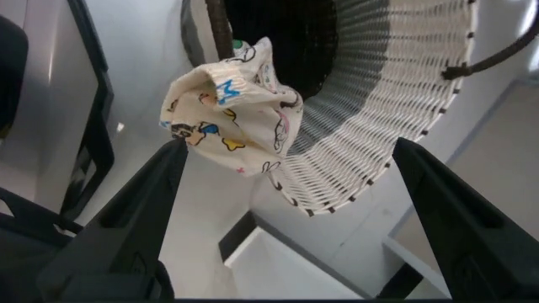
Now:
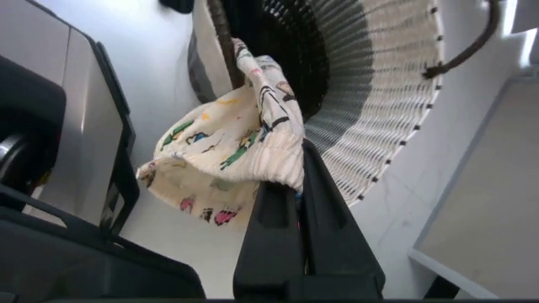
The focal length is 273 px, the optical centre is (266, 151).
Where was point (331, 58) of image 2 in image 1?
[341, 35]
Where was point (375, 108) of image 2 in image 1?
[381, 100]
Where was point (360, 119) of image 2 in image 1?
[362, 109]
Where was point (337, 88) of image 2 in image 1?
[342, 70]
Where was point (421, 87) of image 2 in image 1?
[437, 88]
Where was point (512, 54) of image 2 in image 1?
[524, 56]
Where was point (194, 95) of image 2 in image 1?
[186, 55]
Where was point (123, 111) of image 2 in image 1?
[99, 67]
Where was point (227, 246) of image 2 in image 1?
[206, 217]
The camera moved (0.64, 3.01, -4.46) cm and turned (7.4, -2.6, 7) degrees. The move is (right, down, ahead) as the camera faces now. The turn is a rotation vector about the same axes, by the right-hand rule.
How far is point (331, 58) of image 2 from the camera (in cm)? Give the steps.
Match in image 1: (341, 35)
Lens distortion: small
With the camera's turn undone = (341, 35) rotated by (-7.4, 2.6, -7) degrees = (338, 65)
Parallax in x = 338 - 331 = 7 px, too small to triangulate
Depth by eye ≈ 64.7 cm
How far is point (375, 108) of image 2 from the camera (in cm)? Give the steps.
Match in image 1: (381, 100)
Lens distortion: small
With the camera's turn undone = (381, 100) rotated by (-7.4, 2.6, -7) degrees = (389, 121)
Parallax in x = 389 - 375 = 14 px
Pixels from centre = 389 - 266 = 123 px
Depth = (focal length × move right - pixels from centre × move ahead) / parallax = (273 × 0.64 - 123 × (-4.46)) / 14 = (174.72 - (-548.58)) / 14 = 723.3 / 14 = 51.7 cm
